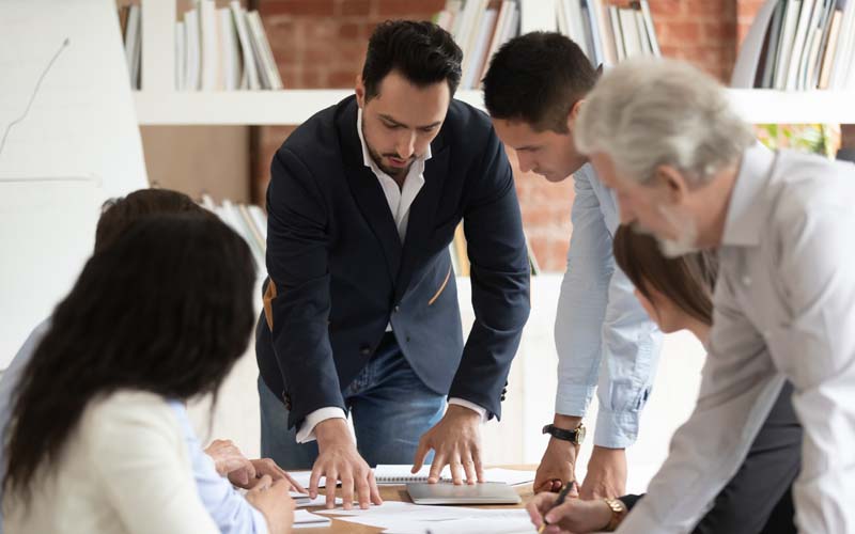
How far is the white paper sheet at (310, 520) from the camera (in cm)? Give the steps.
Edges: (293, 522), (331, 520)
Physical size ≈ 7.0 cm
Size in pixels = sqrt((331 - 293)^2 + (522 - 520)^2) = 38 px
Focal length ≈ 1770 px
Distance = focal length * physical size / size in pixels = 1770 * 7.0 / 38 = 326.1 cm
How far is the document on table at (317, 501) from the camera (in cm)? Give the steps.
Edges: (291, 498), (342, 502)
Physical size ≈ 9.7 cm
Size in pixels = sqrt((342 - 291)^2 + (502 - 498)^2) = 51 px
Distance = focal length * physical size / size in pixels = 1770 * 9.7 / 51 = 336.6 cm
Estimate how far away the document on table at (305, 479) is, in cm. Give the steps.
Edges: (294, 480), (325, 478)
Physical size ≈ 6.3 cm
Size in pixels = sqrt((325 - 294)^2 + (480 - 478)^2) = 31 px
Distance = focal length * physical size / size in pixels = 1770 * 6.3 / 31 = 359.7 cm
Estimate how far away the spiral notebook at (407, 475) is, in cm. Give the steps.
Edges: (374, 475), (450, 474)
Physical size ≈ 15.2 cm
Size in pixels = sqrt((450 - 374)^2 + (475 - 474)^2) = 76 px
Distance = focal length * physical size / size in pixels = 1770 * 15.2 / 76 = 354.0 cm
